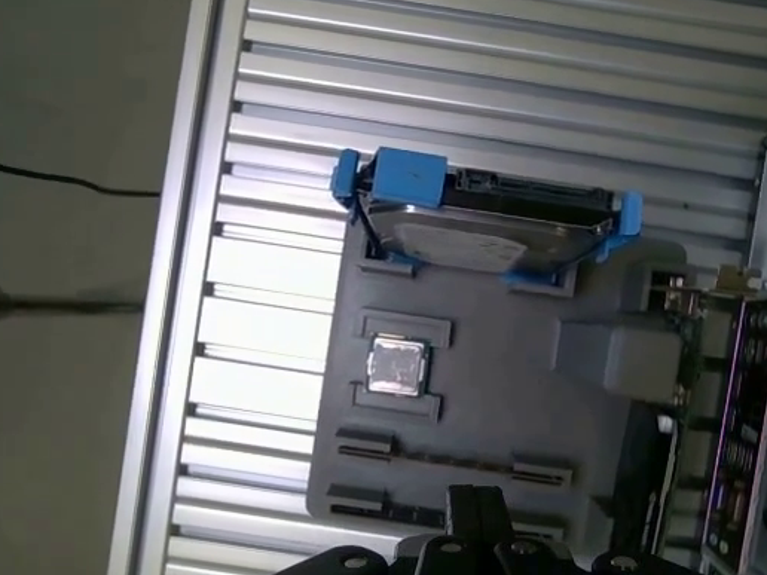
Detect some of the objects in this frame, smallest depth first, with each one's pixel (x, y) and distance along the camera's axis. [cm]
- silver CPU processor: [396, 364], 35.9 cm
- gray plastic tray: [494, 406], 37.0 cm

